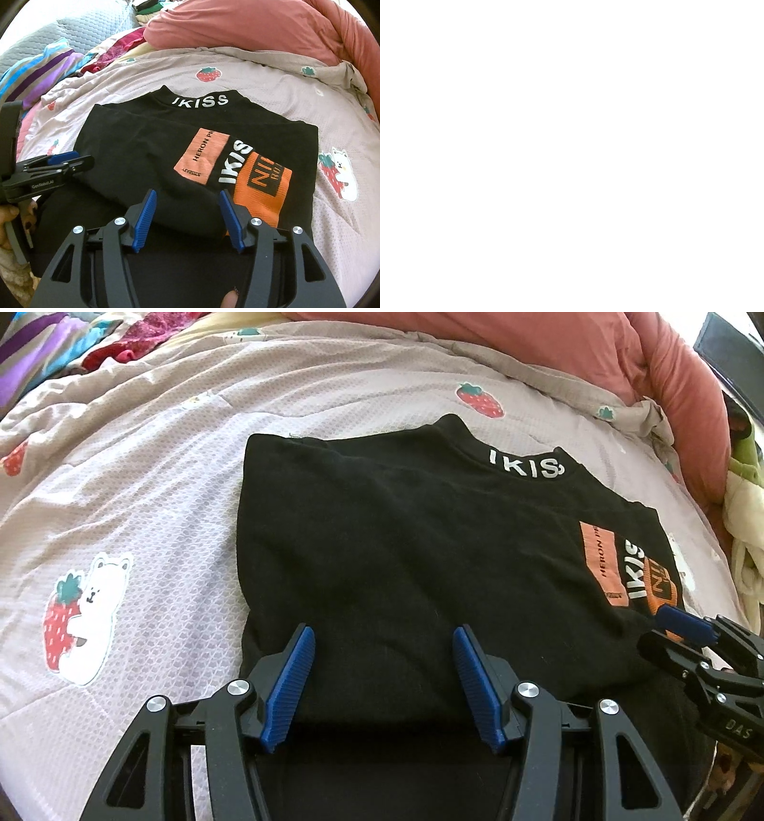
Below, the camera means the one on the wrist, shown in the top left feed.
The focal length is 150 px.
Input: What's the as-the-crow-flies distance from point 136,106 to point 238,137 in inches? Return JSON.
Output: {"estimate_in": 7.6}
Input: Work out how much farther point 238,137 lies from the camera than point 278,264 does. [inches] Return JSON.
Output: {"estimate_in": 3.7}
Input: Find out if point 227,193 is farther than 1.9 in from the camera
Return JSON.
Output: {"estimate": true}
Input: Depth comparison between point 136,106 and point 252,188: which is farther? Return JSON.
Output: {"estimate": "point 136,106"}
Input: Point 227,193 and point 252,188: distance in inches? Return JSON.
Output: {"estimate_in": 1.4}
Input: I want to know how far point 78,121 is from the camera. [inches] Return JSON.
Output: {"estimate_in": 11.8}
